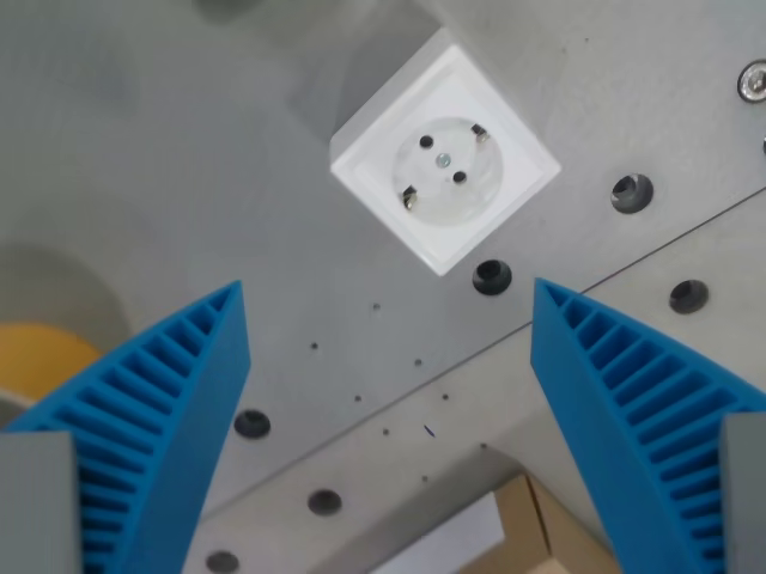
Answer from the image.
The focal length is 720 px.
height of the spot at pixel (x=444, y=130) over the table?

The spot at pixel (x=444, y=130) is 3.4 centimetres above the table.

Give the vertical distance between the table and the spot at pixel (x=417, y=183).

Relative to the table, the height of the spot at pixel (x=417, y=183) is 3.7 centimetres.

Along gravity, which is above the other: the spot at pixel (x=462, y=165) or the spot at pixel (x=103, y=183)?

The one that's higher is the spot at pixel (x=462, y=165).

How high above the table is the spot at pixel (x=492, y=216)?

Measured up from the table, the spot at pixel (x=492, y=216) is at 5.1 centimetres.

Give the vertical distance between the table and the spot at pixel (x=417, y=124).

Relative to the table, the height of the spot at pixel (x=417, y=124) is 5.0 centimetres.

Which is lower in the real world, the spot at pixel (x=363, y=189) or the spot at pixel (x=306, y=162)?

Of the spot at pixel (x=363, y=189) and the spot at pixel (x=306, y=162), the spot at pixel (x=306, y=162) is lower.

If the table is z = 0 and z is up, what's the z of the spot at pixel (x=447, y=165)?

Relative to the table, the height of the spot at pixel (x=447, y=165) is 3.3 centimetres.

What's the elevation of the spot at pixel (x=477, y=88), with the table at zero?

Measured up from the table, the spot at pixel (x=477, y=88) is at 4.9 centimetres.

